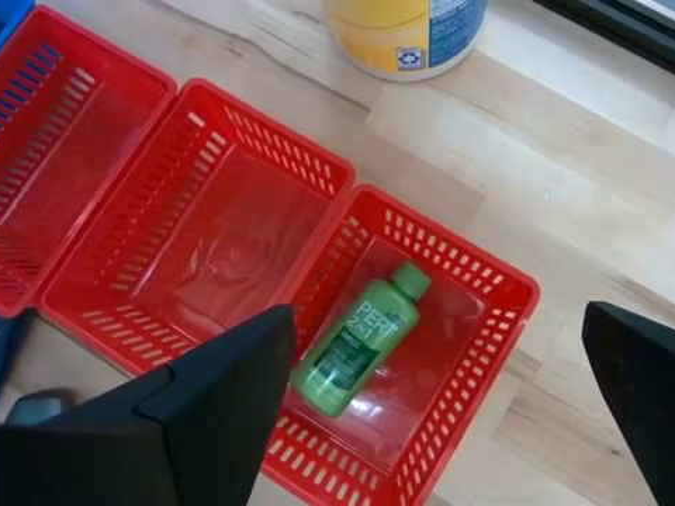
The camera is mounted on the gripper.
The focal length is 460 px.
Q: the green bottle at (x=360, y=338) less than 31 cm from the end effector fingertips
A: Yes
